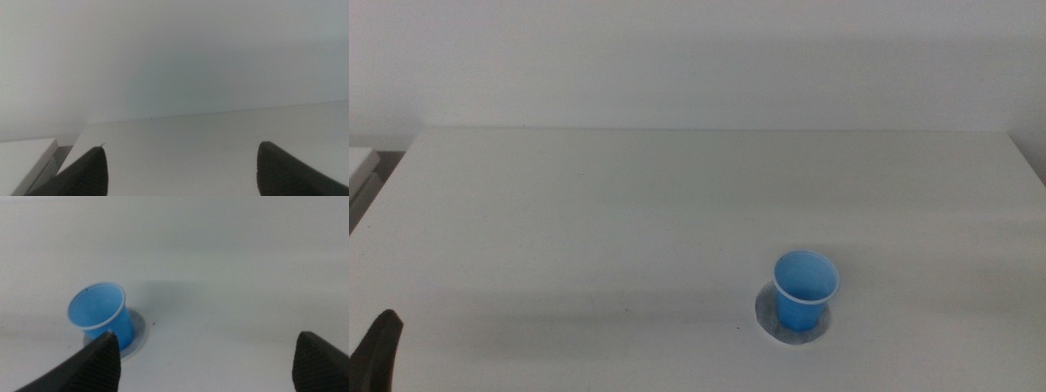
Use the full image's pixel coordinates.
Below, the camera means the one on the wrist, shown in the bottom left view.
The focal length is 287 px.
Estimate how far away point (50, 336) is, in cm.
41.6
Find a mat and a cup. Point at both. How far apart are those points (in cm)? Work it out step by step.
Mat: pixel (139, 331), depth ≈ 39.7 cm
Cup: pixel (100, 310), depth ≈ 37.7 cm
Gap across the image ≈ 5.7 cm
Depth gap = 39.7 − 37.7 = 2.0 cm
Total distance = √(gap across the image² + depth gap²) = √(5.7² + 2.0²) = 6.0 cm
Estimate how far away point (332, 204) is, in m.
0.532
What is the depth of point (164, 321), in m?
0.404
